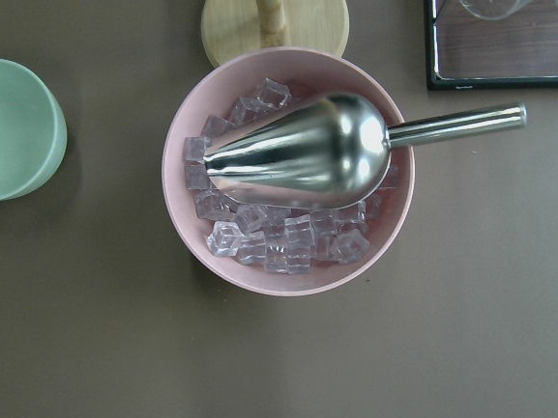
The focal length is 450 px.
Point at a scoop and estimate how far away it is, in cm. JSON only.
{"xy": [318, 153], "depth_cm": 34.0}
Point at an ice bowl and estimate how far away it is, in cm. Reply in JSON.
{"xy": [311, 71], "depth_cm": 37.8}
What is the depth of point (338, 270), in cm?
36.9
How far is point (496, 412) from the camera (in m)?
0.42
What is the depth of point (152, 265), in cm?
45.0
